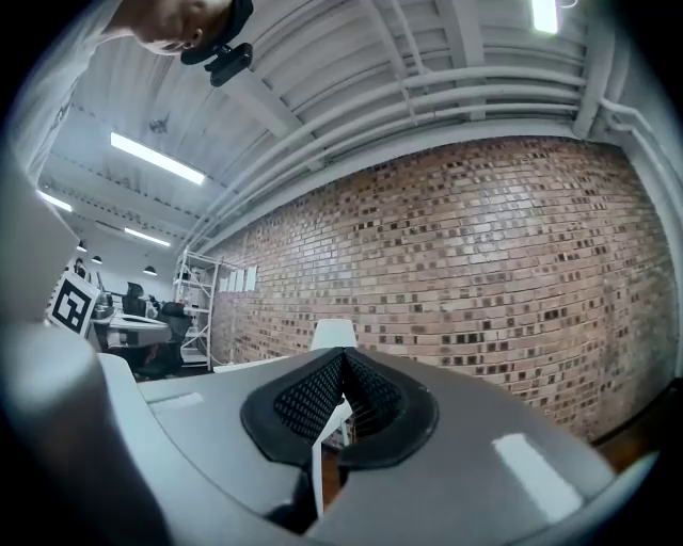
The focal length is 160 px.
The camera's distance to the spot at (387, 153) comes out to 122.7 centimetres.
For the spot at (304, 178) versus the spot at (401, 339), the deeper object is the spot at (304, 178).
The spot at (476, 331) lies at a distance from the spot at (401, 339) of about 41.4 centimetres.
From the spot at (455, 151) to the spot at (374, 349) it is 155.4 centimetres.
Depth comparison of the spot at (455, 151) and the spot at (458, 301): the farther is the spot at (455, 151).
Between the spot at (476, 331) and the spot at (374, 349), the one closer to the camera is the spot at (476, 331).
